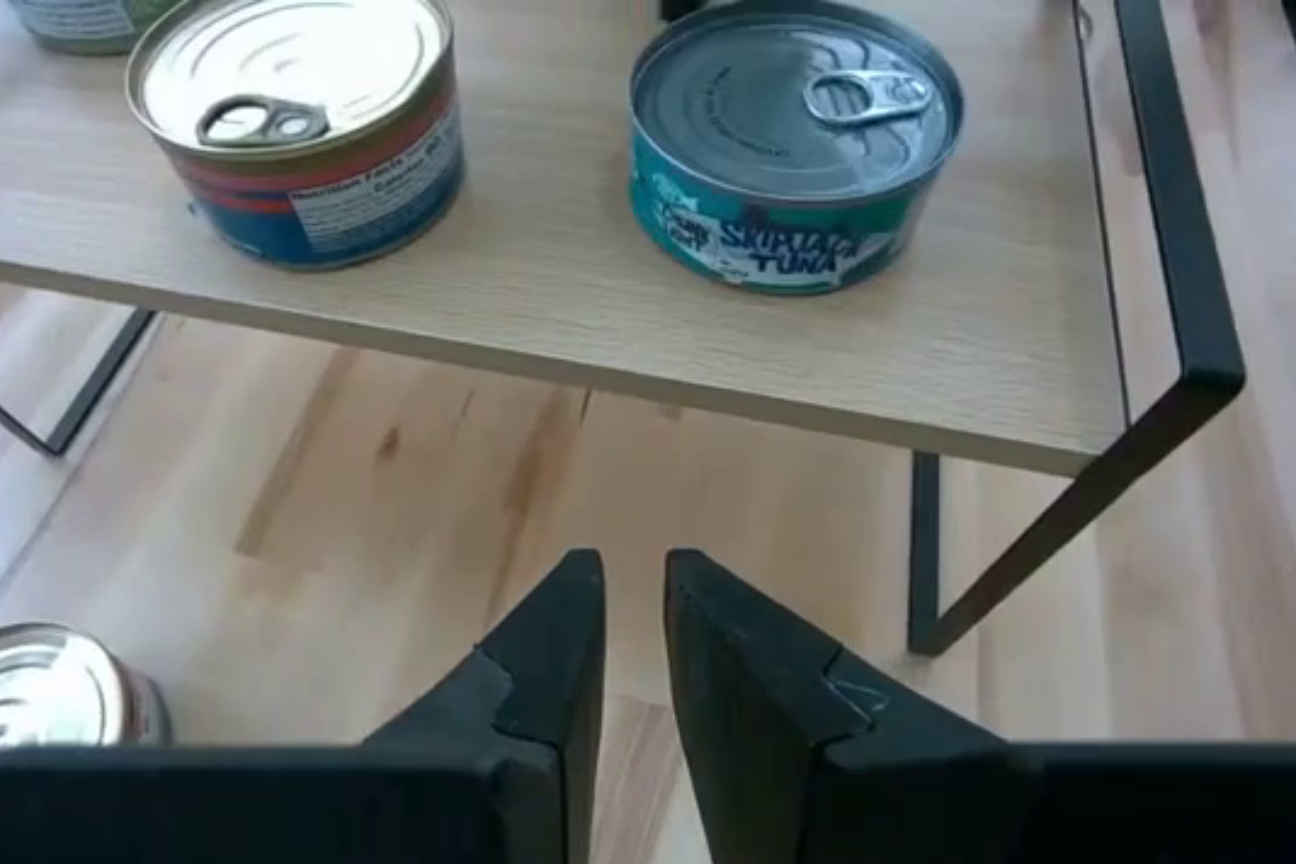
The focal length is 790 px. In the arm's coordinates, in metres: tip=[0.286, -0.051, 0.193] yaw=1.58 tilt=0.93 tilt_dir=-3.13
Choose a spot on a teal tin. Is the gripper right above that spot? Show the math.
Teal tin: at (794, 95)
Where the gripper would land: (601, 812)
Error right in the picture ~ 0.050 m
Error up in the picture ~ 0.145 m
Picture right, in the arm's axes = (cos(yaw), sin(yaw)) = (cos(1.58), sin(1.58)) = (-0.009, 1.000)
Picture up, in the arm's axes = (-sin(yaw), cos(yaw)) = (-1.000, -0.009)
Move = error right * picture right + error up * picture up = 0.050 * (-0.009, 1.000) + 0.145 * (-1.000, -0.009) = (-0.145, 0.049) m
Goal = tip + move = (0.286, -0.051) + (-0.145, 0.049) = (0.141, -0.002) m
Distance to move = sqrt((-0.145)**2 + 0.049**2) = 0.153 m
Lined up (within 0.02 m)? 0.153 >= 0.02, so no
